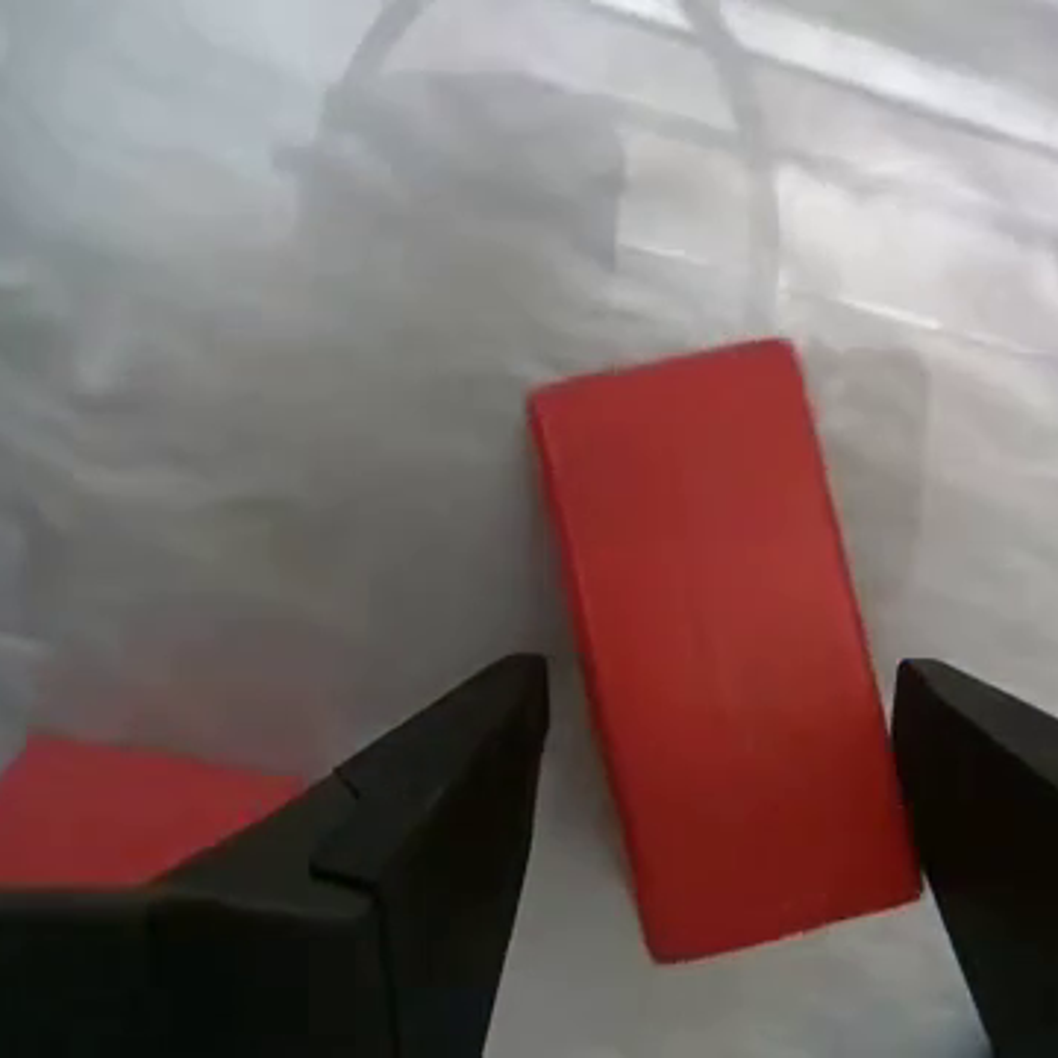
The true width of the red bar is 2.9 cm.
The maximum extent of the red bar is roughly 5.8 cm.
